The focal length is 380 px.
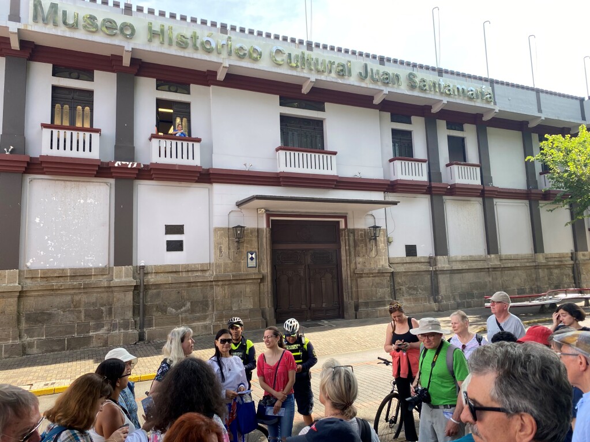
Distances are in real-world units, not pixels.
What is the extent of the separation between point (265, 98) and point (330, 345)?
9.25m

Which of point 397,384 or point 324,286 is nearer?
point 397,384

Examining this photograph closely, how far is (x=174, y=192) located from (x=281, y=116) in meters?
5.18

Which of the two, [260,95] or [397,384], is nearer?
[397,384]

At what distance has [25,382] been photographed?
7.82m

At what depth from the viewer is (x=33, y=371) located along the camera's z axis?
345 inches

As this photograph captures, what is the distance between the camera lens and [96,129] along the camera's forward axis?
1165cm

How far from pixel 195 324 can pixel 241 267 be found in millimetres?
2380

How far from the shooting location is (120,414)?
2.89 metres

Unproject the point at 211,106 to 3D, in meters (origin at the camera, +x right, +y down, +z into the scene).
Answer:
(-2.96, -4.09, 13.60)

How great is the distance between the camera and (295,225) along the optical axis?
14.7 m

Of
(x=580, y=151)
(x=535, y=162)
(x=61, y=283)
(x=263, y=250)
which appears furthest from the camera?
(x=535, y=162)

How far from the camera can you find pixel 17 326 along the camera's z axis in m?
10.3

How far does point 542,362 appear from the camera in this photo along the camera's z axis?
1702 millimetres

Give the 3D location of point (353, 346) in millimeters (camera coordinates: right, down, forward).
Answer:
(1601, 3458, 10475)

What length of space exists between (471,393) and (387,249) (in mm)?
14420

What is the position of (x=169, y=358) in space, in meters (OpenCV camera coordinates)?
(-1.37, 1.50, 4.15)

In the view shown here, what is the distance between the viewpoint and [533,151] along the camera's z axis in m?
20.0

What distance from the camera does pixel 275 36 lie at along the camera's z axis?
47.1ft

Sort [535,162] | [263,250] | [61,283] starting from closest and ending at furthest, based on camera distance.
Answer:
1. [61,283]
2. [263,250]
3. [535,162]

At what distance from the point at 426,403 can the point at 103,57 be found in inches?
523

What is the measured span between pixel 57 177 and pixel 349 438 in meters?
12.0

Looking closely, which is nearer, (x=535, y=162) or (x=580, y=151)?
(x=580, y=151)
